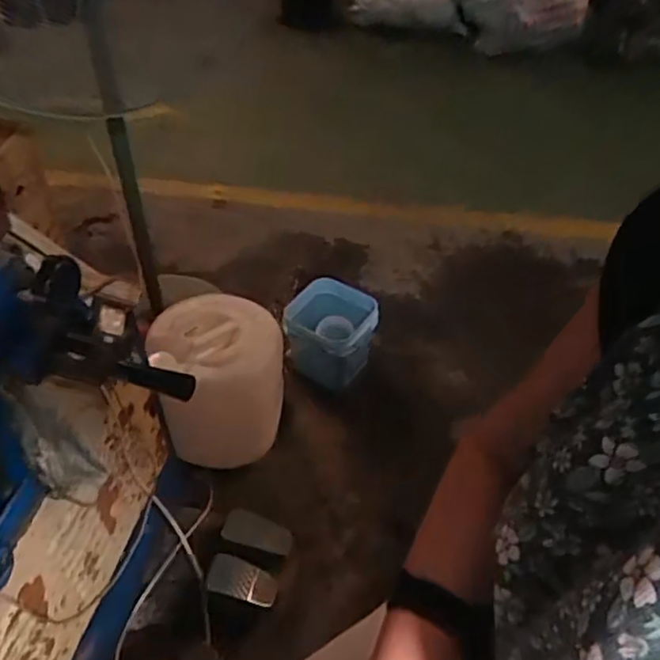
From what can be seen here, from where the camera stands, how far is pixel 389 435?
5.500 ft

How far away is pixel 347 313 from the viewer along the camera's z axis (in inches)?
67.25

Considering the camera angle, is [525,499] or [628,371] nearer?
[628,371]

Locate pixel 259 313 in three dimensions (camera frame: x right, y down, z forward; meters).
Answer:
(-0.165, -0.038, 1.496)

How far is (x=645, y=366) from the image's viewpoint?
0.872 ft

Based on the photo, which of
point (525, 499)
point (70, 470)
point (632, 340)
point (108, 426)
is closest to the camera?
point (632, 340)

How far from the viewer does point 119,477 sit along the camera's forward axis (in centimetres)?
107.3

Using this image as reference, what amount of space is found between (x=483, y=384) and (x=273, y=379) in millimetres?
674

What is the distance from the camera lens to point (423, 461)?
1.636m

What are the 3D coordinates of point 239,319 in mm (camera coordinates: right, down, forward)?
(-211, -25, 1477)

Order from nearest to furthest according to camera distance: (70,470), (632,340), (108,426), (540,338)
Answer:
(632,340) < (70,470) < (108,426) < (540,338)

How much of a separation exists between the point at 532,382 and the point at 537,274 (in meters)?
1.704

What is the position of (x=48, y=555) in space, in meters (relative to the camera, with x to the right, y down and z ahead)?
(-0.393, 0.316, 0.886)

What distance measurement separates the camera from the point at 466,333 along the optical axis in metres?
1.899

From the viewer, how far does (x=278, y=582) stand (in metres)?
1.268

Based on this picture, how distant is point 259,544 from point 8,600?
1.924 feet

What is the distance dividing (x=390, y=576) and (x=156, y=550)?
494 millimetres

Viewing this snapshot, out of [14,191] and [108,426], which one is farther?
[14,191]

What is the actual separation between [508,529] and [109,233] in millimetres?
2334

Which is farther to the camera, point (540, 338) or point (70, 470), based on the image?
point (540, 338)

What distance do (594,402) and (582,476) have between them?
0.035 metres

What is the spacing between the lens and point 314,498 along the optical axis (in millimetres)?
1471

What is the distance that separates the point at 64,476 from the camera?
85.3 cm
